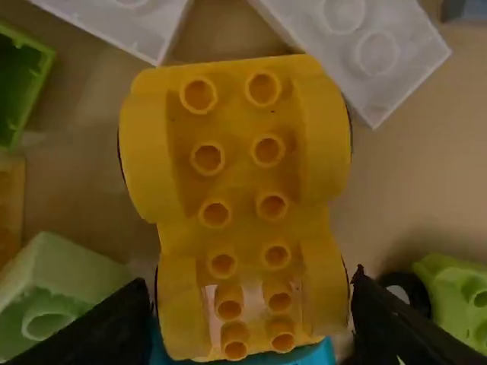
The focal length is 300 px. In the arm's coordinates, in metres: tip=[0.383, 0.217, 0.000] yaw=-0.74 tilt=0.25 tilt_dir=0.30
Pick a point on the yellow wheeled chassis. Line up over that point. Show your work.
Yellow wheeled chassis: at (237, 178)
Going straight down, the gripper lands at: (251, 293)
Error right in the picture ≈ -0.005 m
Error up in the picture ≈ 0.039 m
Picture right, in the arm's axes = (cos(yaw), sin(yaw)) = (cos(-0.74), sin(-0.74)) = (0.738, -0.674)
Picture up, in the arm's axes = (-sin(yaw), cos(yaw)) = (0.674, 0.738)
Move = error right * picture right + error up * picture up = -0.005 * (0.738, -0.674) + 0.039 * (0.674, 0.738) = (0.023, 0.032) m
New position = tip + move = (0.383, 0.217) + (0.023, 0.032) = (0.406, 0.249) m
Length of the move = sqrt(0.023^2 + 0.032^2) = 0.039 m
Lined up before moving (within 0.02 m)? 0.039 >= 0.02, so no
